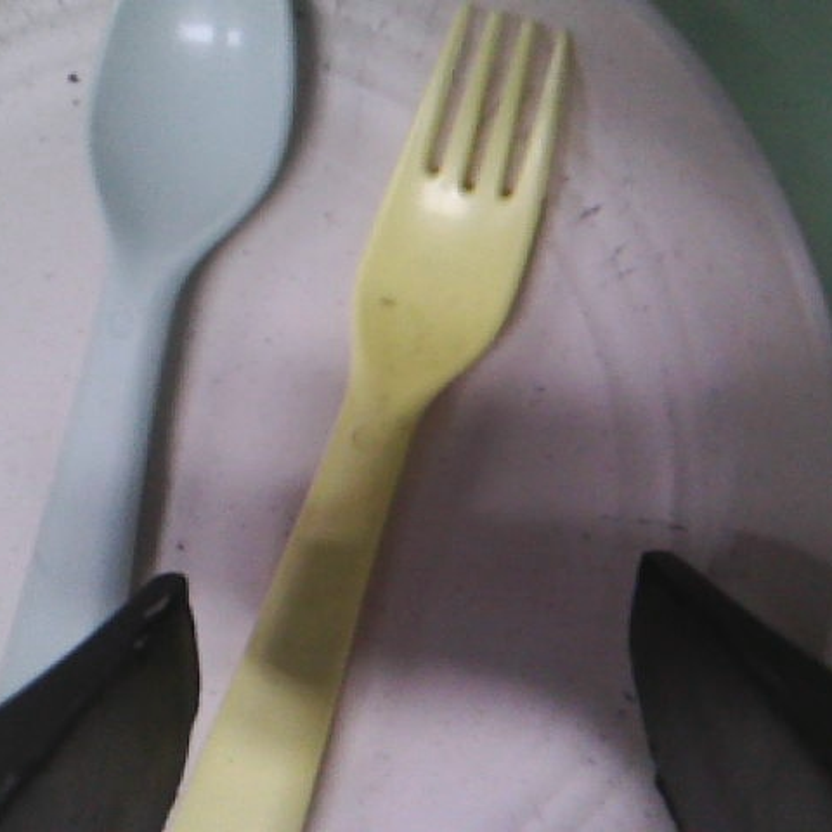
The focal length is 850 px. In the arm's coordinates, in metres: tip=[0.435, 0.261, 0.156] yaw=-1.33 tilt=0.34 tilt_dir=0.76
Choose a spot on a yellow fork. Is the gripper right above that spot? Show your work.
Yellow fork: at (442, 264)
Going straight down, the gripper lands at: (451, 581)
Gap right in the picture ≈ 0.001 m
Gap up in the picture ≈ 0.051 m
Picture right, in the arm's axes = (cos(yaw), sin(yaw)) = (cos(-1.33), sin(-1.33)) = (0.238, -0.971)
Picture up, in the arm's axes = (-sin(yaw), cos(yaw)) = (0.971, 0.238)
Move = gap right × picture right + gap up × picture up = 0.001 × (0.238, -0.971) + 0.051 × (0.971, 0.238) = (0.050, 0.011) m
Goal = tip + move = (0.435, 0.261) + (0.050, 0.011) = (0.485, 0.272) m
Distance to move = √(0.050² + 0.011²) = 0.051 m
Lined up (within 0.02 m)? 0.051 ≥ 0.02, so no
